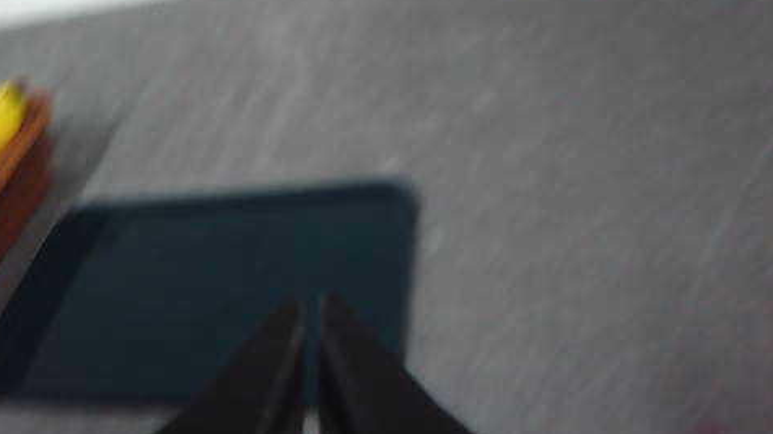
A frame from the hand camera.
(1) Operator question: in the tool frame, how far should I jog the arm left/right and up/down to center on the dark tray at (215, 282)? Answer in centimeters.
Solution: Move 5.7 centimeters left and 17.2 centimeters down.
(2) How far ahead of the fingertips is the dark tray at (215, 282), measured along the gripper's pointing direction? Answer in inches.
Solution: Close to 11.3 inches.
